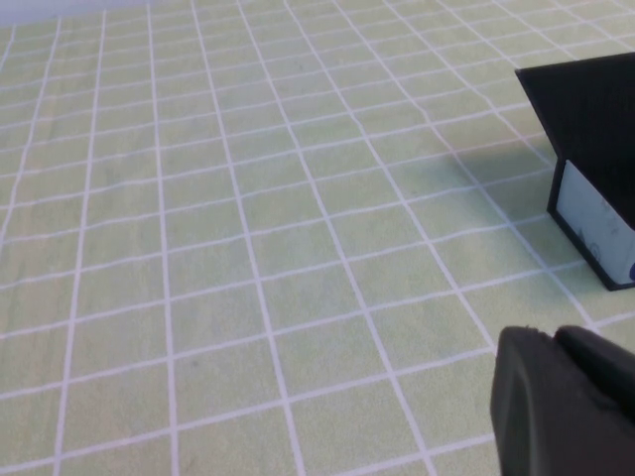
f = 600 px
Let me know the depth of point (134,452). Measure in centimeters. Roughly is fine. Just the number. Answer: 25
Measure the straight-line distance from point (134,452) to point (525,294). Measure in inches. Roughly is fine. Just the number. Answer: 8
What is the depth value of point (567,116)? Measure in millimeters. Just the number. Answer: 325
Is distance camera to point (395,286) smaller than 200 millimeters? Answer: No.
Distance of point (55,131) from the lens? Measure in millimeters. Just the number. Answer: 486
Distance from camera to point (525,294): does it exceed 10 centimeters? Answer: Yes.
